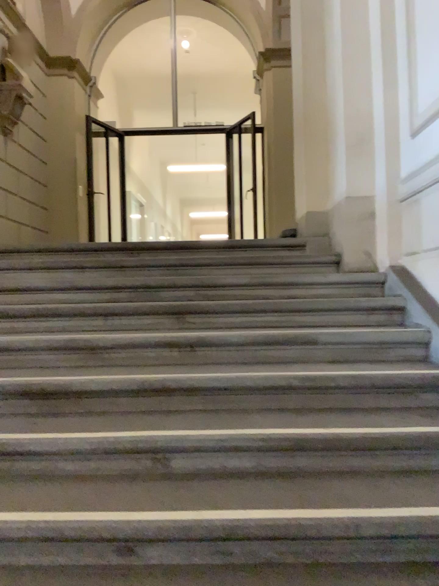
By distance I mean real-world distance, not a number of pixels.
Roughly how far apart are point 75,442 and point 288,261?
1.99 m

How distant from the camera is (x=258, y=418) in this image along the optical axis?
1.84 meters

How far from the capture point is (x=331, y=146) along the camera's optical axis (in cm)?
331

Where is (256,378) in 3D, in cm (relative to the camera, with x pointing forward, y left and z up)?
(207, -15, -36)

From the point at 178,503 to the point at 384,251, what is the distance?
2.07 m

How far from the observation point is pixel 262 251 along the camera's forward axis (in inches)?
137

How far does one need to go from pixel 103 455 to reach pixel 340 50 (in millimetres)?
2818

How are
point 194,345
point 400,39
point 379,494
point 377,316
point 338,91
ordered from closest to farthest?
point 379,494
point 194,345
point 377,316
point 400,39
point 338,91

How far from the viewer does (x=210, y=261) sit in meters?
3.31

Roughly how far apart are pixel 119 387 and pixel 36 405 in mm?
332

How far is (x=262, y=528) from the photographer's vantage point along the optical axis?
136cm

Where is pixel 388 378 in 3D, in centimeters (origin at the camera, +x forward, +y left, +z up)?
(202, -69, -36)

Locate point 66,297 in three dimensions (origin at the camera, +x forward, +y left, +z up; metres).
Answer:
(2.77, 0.87, -0.04)

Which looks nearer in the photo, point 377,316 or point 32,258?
point 377,316

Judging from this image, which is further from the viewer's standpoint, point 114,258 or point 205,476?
point 114,258

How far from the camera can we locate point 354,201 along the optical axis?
10.0 feet

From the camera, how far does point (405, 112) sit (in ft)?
9.00

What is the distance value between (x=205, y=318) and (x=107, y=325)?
51 centimetres

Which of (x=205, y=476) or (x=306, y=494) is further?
(x=205, y=476)

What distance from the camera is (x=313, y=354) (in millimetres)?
2258

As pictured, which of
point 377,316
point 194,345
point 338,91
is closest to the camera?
point 194,345

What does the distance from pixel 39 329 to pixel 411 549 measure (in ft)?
6.23

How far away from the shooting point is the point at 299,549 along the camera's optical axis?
1383 mm
